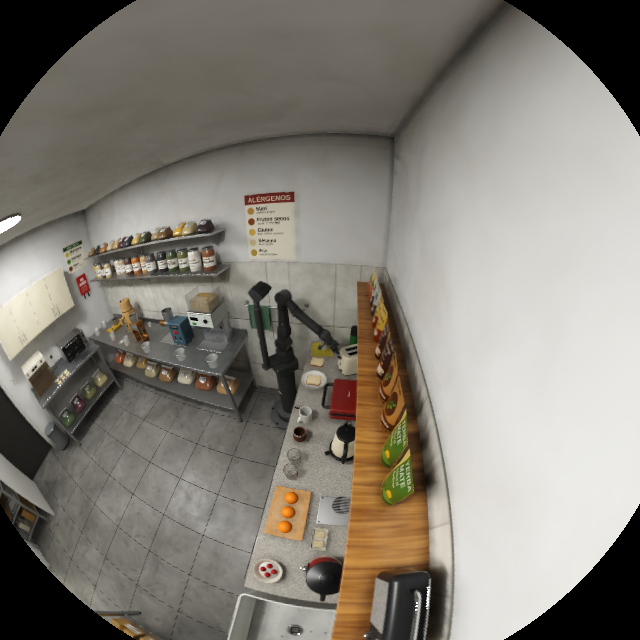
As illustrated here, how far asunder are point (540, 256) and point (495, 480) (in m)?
0.373

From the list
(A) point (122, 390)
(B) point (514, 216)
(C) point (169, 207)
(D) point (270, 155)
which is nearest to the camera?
(B) point (514, 216)

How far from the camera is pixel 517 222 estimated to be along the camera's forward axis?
0.816 ft

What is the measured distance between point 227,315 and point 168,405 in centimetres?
155.7

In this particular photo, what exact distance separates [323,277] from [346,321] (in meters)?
0.463

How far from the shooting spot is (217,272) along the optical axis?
167.9 cm

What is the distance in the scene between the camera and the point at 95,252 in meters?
1.772

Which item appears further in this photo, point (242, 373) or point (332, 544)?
point (242, 373)

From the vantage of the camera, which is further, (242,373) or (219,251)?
(242,373)

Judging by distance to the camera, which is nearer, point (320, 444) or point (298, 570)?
point (298, 570)

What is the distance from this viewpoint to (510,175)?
0.770 ft

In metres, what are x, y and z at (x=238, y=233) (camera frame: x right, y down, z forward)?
(-0.693, -0.736, 1.709)

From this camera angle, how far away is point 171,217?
65.77 inches

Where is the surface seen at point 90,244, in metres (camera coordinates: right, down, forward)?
(-3.432, -1.129, 1.902)

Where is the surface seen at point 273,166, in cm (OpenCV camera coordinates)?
(-35.4, -116.7, 138.8)

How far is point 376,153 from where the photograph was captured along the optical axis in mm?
1247

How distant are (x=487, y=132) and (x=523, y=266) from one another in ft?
1.033

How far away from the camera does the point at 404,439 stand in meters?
0.464

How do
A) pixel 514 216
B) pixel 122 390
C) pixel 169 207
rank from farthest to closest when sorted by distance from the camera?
1. pixel 122 390
2. pixel 169 207
3. pixel 514 216

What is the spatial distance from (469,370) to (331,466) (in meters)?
1.052

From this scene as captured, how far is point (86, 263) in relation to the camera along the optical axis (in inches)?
74.76

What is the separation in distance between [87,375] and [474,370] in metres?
4.290

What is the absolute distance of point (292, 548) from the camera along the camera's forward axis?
67.3 centimetres
